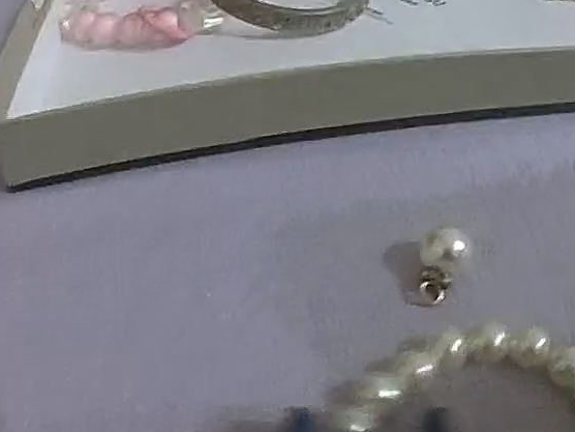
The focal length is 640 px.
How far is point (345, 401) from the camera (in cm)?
13.5
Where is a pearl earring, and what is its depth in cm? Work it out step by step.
Position in the image: (448, 248)
Edges: (417, 293), (460, 230)
Size in pixels = √((460 - 417)² + (293 - 230)²) = 76 px
Real size ≈ 1.9 cm
Distance from the camera = focal length · real size / size in pixels = 640 · 1.9 / 76 = 16.0 cm
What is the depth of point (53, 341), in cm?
14.3
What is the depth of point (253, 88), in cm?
16.8
